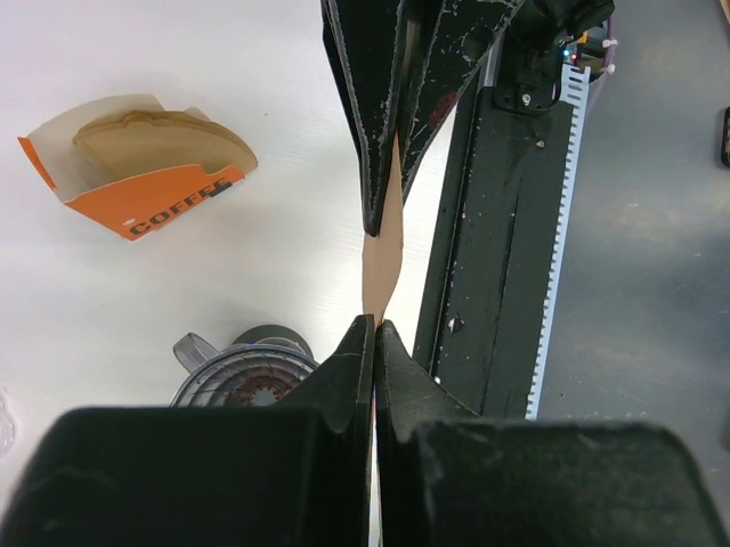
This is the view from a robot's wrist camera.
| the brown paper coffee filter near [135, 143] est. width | 1.8 inches |
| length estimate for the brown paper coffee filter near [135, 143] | 5.3 inches |
